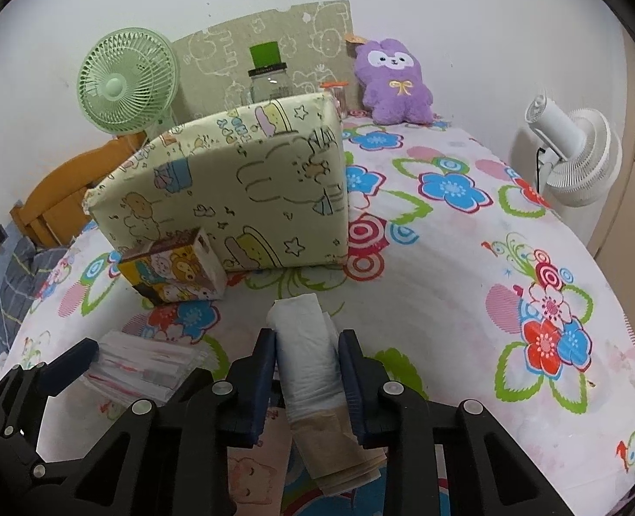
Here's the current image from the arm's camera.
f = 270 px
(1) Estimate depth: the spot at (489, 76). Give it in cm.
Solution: approx. 44.7 centimeters
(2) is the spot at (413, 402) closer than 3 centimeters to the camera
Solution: nope
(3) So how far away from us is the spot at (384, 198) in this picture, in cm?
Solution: approx. 24.5 centimeters
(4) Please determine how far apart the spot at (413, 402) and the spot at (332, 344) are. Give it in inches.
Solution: approx. 2.0 inches
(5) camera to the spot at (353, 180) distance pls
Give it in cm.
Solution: approx. 28.1 centimeters
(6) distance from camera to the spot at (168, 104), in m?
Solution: approx. 0.362 meters
